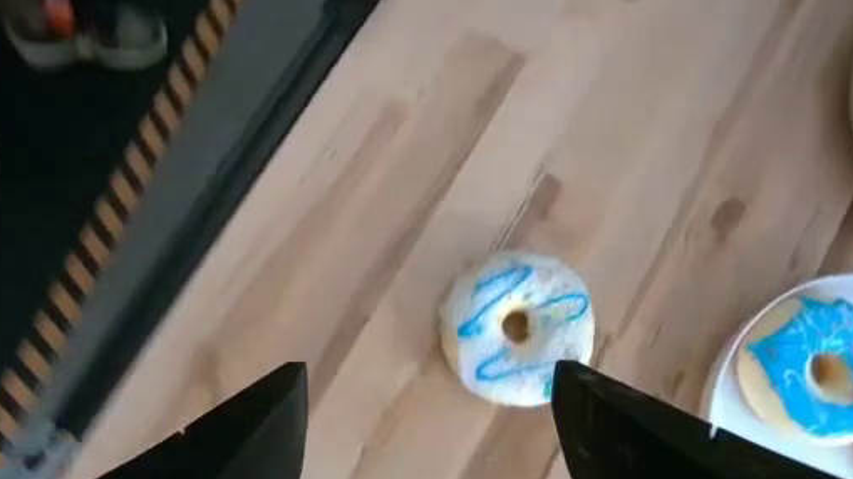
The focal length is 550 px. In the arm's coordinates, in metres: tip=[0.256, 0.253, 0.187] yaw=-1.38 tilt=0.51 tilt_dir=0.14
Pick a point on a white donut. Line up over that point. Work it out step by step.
White donut: at (518, 329)
Where the gripper would land: (393, 377)
Gap right in the image: about 0.066 m
Gap up in the image: about 0.026 m
Image right, in the arm's axes = (cos(yaw), sin(yaw)) = (cos(-1.38), sin(-1.38)) = (0.190, -0.982)
Image up, in the arm's axes = (-sin(yaw), cos(yaw)) = (0.982, 0.190)
Move = gap right * image right + gap up * image up = 0.066 * (0.190, -0.982) + 0.026 * (0.982, 0.190) = (0.038, -0.060) m
Target = tip + move = (0.256, 0.253) + (0.038, -0.060) = (0.294, 0.193) m
Length of the move = sqrt(0.038^2 + (-0.060)^2) = 0.071 m
Lined up before the move (within 0.02 m)? 0.071 >= 0.02, so no
